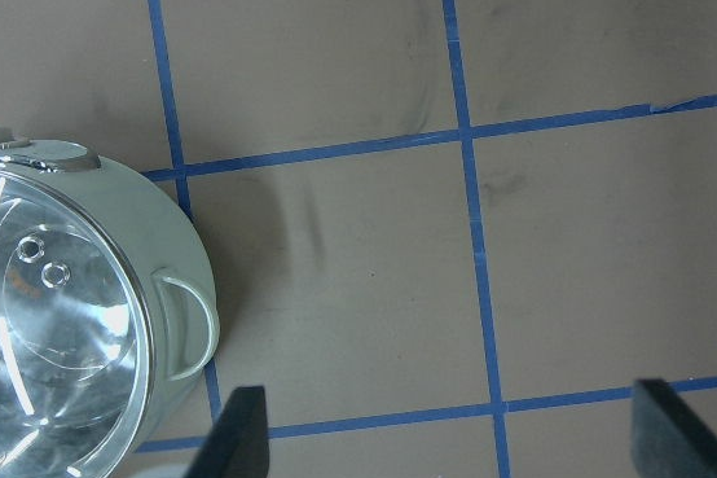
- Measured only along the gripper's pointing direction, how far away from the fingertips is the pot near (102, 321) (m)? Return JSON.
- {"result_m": 0.259}
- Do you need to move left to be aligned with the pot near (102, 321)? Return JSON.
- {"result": true}
